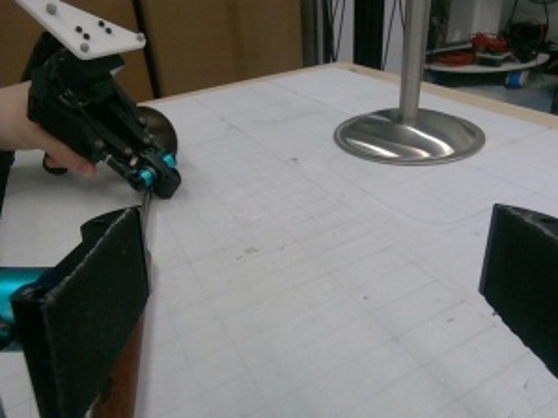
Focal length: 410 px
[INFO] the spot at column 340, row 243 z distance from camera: 26.9 centimeters
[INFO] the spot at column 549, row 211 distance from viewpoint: 28.2 centimeters
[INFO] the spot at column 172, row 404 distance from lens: 17.6 centimeters
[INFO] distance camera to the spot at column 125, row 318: 8.4 centimeters
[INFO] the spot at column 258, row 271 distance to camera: 25.1 centimeters
